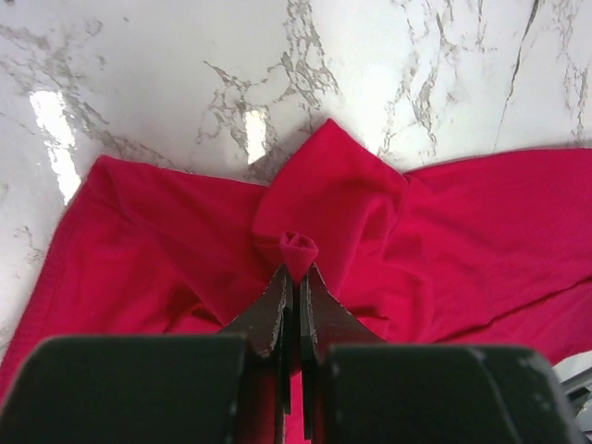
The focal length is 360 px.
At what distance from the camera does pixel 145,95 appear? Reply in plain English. The range from the camera to pixel 145,95 is 6.1 in.
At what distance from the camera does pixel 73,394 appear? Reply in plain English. The range from the camera to pixel 73,394 is 1.2 in.
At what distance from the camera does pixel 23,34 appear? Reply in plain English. The range from the camera to pixel 23,34 is 5.1 in.
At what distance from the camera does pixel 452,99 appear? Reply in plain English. The range from the camera to pixel 452,99 is 8.8 in.
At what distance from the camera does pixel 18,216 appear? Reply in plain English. The range from the camera to pixel 18,216 is 6.1 in.
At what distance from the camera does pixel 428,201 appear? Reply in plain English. The range from the camera to pixel 428,201 is 9.7 in.
